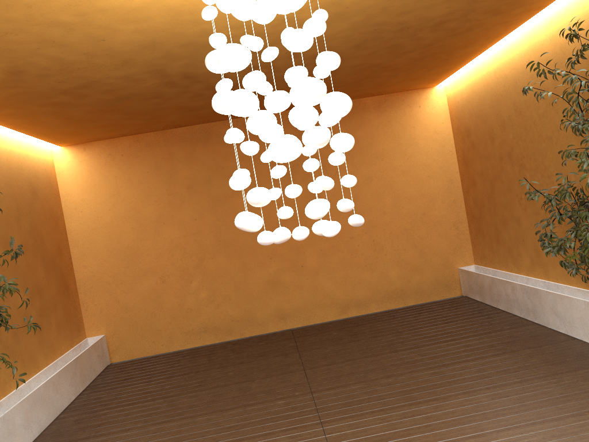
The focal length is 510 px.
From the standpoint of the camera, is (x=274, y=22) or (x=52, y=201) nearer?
(x=274, y=22)

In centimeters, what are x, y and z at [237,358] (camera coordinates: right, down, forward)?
(-67, 162, 601)

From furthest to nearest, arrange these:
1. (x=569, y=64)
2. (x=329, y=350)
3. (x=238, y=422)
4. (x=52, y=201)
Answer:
(x=52, y=201)
(x=329, y=350)
(x=569, y=64)
(x=238, y=422)

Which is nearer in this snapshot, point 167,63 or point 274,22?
point 274,22

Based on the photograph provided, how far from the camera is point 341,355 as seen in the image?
544 cm

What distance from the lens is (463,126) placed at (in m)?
6.87

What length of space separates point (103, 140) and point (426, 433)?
5.52 metres

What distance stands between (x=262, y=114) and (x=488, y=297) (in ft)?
16.2

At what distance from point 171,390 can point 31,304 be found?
1.79 metres

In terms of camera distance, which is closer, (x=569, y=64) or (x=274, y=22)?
(x=274, y=22)

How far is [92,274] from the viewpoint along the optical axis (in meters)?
6.91

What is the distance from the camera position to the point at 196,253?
7010 millimetres

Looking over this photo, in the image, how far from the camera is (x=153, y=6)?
3.12m

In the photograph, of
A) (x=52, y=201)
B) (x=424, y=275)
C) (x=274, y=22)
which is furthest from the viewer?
(x=424, y=275)

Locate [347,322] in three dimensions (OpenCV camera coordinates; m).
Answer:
(0.72, 1.36, 6.87)

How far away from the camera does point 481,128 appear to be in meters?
6.39

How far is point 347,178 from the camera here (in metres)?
2.42

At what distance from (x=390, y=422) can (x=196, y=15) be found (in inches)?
122

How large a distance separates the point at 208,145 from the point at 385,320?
3.33 m

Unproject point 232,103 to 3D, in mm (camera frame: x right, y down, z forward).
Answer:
(-248, -470, 2049)

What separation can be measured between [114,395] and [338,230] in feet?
14.3

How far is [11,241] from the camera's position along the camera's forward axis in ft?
14.4

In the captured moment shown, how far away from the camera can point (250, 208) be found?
23.2 feet
